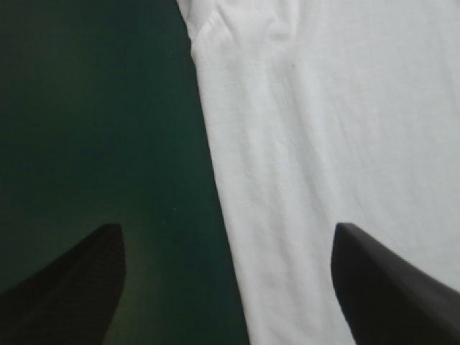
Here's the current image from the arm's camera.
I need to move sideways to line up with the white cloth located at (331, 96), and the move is 8.3 centimeters right.
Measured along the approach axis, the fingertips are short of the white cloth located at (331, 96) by 18.1 centimeters.
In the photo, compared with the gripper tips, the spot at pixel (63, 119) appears higher.
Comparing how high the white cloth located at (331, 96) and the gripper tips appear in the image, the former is higher.
